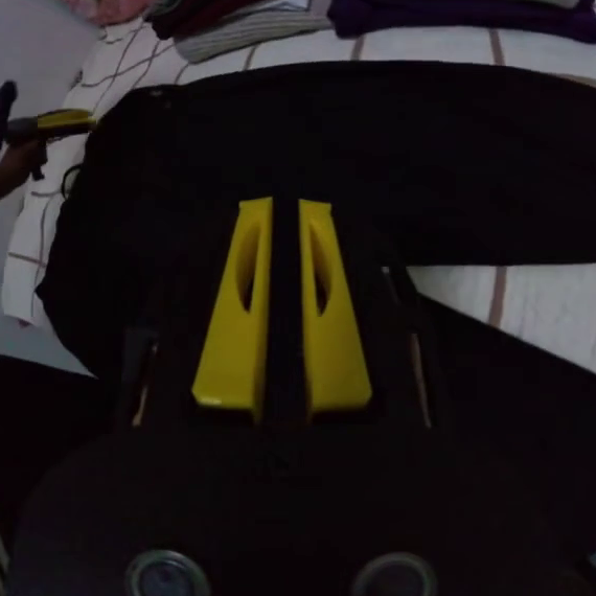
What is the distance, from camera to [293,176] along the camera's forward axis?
300mm

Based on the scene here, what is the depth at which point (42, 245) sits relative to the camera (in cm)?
58.1

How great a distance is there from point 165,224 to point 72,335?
33.6 cm

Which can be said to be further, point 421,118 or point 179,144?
point 179,144

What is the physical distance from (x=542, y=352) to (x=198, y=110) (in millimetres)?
507

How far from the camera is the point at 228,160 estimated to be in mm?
332

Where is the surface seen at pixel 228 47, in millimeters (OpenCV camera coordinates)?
(-119, -416, 368)

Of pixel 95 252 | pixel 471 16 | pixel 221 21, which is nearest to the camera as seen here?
pixel 471 16

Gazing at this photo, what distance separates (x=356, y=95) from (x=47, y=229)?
2.557 ft

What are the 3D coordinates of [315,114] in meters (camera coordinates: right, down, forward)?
(0.021, -0.207, 0.291)

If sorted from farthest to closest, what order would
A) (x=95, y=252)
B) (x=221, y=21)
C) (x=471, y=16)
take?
(x=95, y=252) > (x=221, y=21) > (x=471, y=16)

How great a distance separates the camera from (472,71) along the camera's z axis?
0.220m

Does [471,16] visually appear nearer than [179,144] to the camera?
Yes

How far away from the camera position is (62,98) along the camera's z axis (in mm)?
619

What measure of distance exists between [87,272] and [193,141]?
12.61 inches

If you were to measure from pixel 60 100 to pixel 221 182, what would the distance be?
88.4cm

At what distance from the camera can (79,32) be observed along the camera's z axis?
538mm

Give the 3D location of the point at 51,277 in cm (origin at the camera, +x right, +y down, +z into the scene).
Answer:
(-55.6, -2.1, 52.6)

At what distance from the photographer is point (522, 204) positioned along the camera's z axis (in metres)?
0.207

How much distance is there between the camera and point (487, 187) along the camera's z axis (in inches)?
8.68

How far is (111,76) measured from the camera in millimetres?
584

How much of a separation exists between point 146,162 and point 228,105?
0.520 ft

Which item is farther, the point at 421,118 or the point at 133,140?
the point at 133,140
